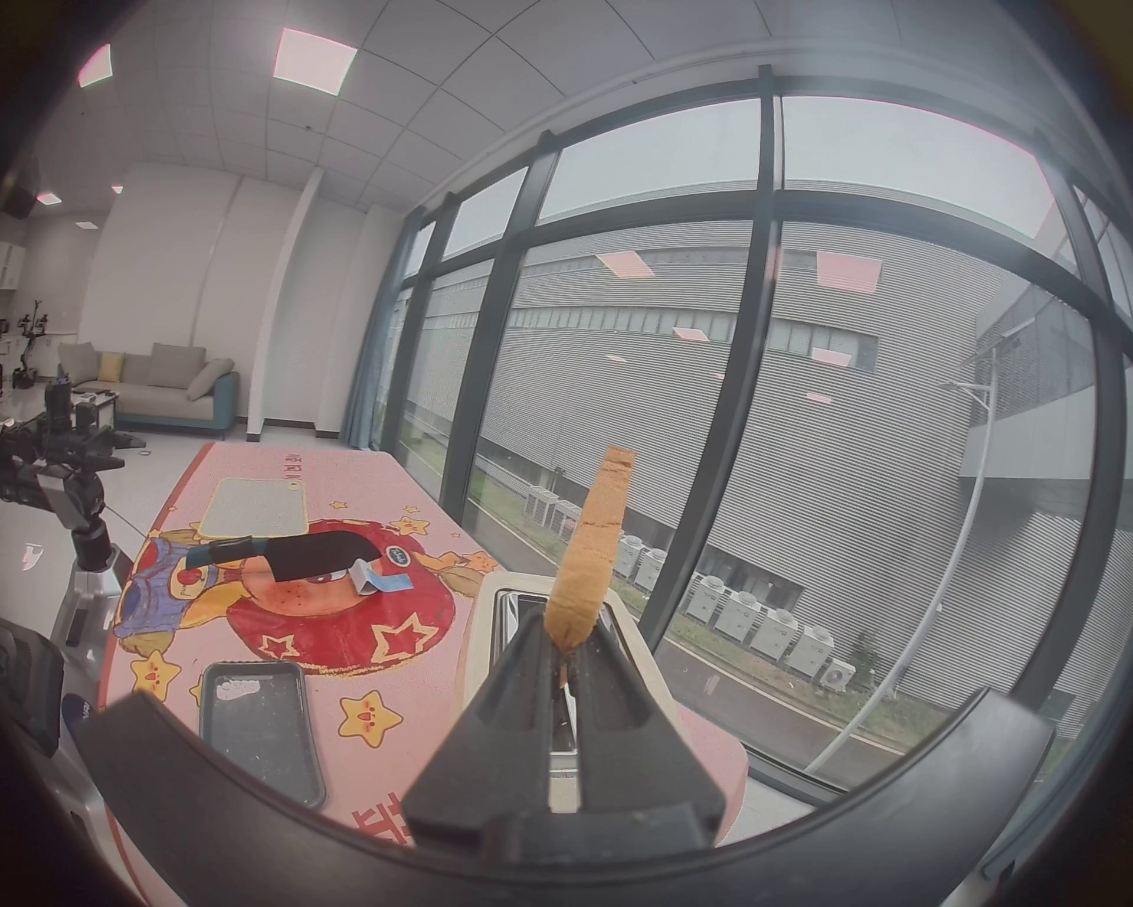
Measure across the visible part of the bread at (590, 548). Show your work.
True size ≈ 1.3 cm
Edges: (569, 542), (616, 557)
Apparent size = √((616 − 569)² + (557 − 542)²) = 49 px
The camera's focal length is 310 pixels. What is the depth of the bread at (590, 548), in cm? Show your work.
Depth = focal length × true size / apparent size = 310 × 1.3 / 49 = 8.2 cm
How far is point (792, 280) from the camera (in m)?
0.796
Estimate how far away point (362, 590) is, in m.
0.353
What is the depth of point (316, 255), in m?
2.516
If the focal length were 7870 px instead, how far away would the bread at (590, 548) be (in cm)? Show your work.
Depth = focal length × true size / apparent size = 7870 × 1.3 / 49 = 208.8 cm
